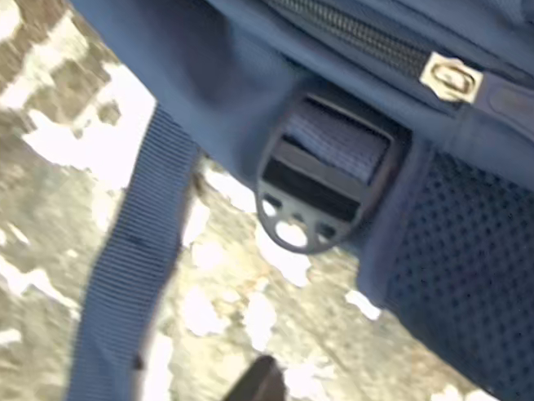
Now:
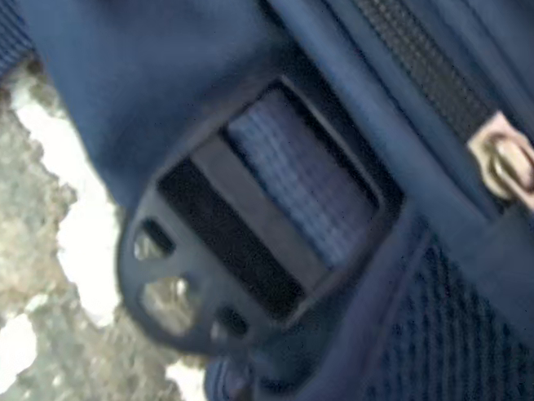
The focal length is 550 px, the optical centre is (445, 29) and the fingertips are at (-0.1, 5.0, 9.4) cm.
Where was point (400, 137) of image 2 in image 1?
[387, 95]
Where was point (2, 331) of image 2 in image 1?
[250, 305]
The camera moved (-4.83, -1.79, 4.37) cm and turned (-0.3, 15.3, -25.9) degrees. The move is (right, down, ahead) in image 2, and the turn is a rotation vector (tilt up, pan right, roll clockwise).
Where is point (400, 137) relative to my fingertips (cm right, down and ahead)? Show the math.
In image 1: (387, 95)
Lens distortion: small
Corrected for the turn = (387, 95) rotated by (0.3, -15.3, 25.9) degrees = (211, 28)
Shift in x = 211 - 400 = -189 px
Pixels from centre = 211 - 445 = -234 px
Depth = (focal length * move right - pixels from centre * move ahead) / shift = (550 * (-4.83) - (-234) * 4.37) / (-189) = (-2656.5 - (-1022.58)) / (-189) = -1633.92 / (-189) = 8.6 cm
Right of the camera = (x - centre x) * depth / focal length = (400 - 445) * 8.6 / 550 = -0.7 cm
Down from the camera = (y - centre y) * depth / focal length = (137 - 29) * 8.6 / 550 = 1.7 cm
From the fingertips = (right, down, depth) - fingertips = (-0.7, 1.7, 8.6) - (-0.1, 5.0, 9.4) = (-0.6, -3.3, -0.8) cm
Between the fingers? no
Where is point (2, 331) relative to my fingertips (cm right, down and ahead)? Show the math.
In image 1: (250, 305)
Lens distortion: small
Corrected for the turn = (250, 305) rotated by (0.3, -15.3, 25.9) degrees = (-60, 182)
Shift in y = 182 - 331 = -149 px
Pixels from centre = 182 - 29 = 153 px
Depth = (focal length * move down - pixels from centre * move ahead) / shift = (550 * (-1.79) - 153 * 4.37) / (-149) = (-984.5 - 668.61) / (-149) = -1653.11 / (-149) = 11.1 cm
Right of the camera: about -9.0 cm
Down from the camera: about 5.7 cm
From the fingertips = (right, down, depth) - fingertips = (-9.0, 5.7, 11.1) - (-0.1, 5.0, 9.4) = (-8.9, 0.7, 1.7) cm
Between the fingers? no
